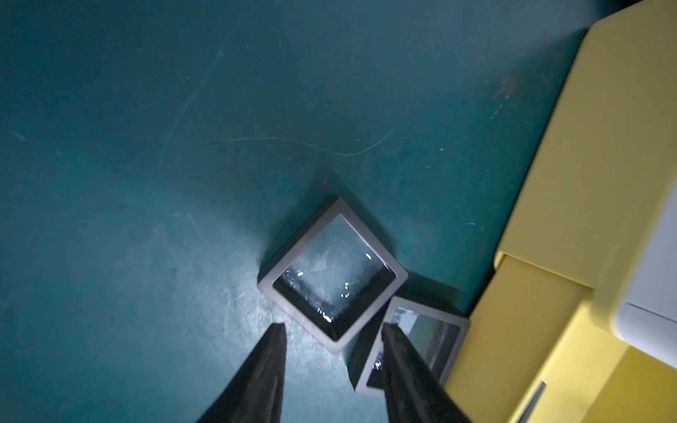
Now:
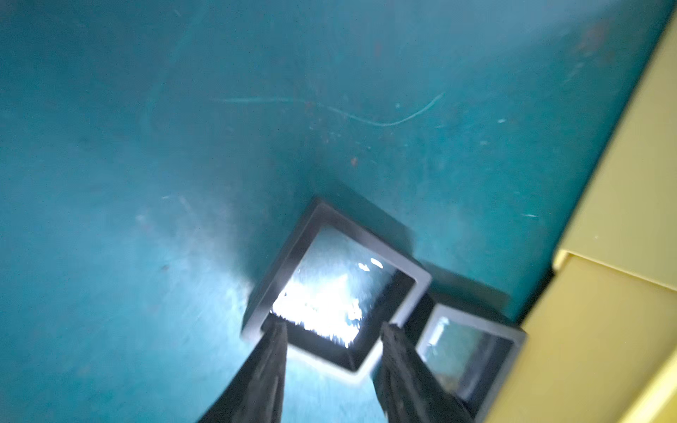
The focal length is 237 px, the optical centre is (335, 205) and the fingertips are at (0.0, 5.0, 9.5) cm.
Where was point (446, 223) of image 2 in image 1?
[403, 231]
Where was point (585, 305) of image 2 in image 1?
[513, 295]
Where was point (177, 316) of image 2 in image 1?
[183, 311]
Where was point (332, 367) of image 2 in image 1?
[318, 332]
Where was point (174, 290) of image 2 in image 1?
[181, 289]
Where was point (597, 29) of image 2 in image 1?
[513, 78]
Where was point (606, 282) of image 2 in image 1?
[529, 277]
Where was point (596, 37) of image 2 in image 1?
[512, 84]
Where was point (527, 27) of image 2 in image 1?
[456, 79]
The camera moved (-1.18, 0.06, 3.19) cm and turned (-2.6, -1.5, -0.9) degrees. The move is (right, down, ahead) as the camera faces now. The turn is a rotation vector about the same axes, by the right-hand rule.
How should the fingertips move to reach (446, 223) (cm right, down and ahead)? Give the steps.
Same point in image 1: (403, 231)
Lens distortion: small
Without the rotation = (403, 231) rotated by (2.6, 1.5, 0.9) degrees = (409, 221)
Shift in x = 409 - 446 = -37 px
Pixels from centre = 409 - 335 = 74 px
Depth = (focal length * move right - pixels from centre * move ahead) / shift = (237 * (-1.18) - 74 * 3.19) / (-37) = (-279.66 - 236.06) / (-37) = -515.72 / (-37) = 13.9 cm
Right of the camera = (x - centre x) * depth / focal length = (446 - 335) * 13.9 / 237 = 6.5 cm
Down from the camera = (y - centre y) * depth / focal length = (223 - 205) * 13.9 / 237 = 1.1 cm
From the fingertips = (right, down, depth) - fingertips = (6.5, 1.1, 13.9) - (0.0, 5.0, 9.5) = (6.5, -3.9, 4.4) cm
Between the fingers? no
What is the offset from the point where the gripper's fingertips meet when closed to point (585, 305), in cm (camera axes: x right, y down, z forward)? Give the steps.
Same point in image 1: (513, 295)
Lens distortion: small
Without the rotation = (513, 295) rotated by (2.6, 1.5, 0.9) degrees = (518, 287)
Shift in x = 518 - 585 = -67 px
Pixels from centre = 518 - 335 = 183 px
Depth = (focal length * move right - pixels from centre * move ahead) / shift = (237 * (-1.18) - 183 * 3.19) / (-67) = (-279.66 - 583.77) / (-67) = -863.43 / (-67) = 12.9 cm
Right of the camera: about 13.7 cm
Down from the camera: about 5.1 cm
From the fingertips = (right, down, depth) - fingertips = (13.7, 5.1, 12.9) - (0.0, 5.0, 9.5) = (13.7, 0.1, 3.4) cm
Between the fingers? no
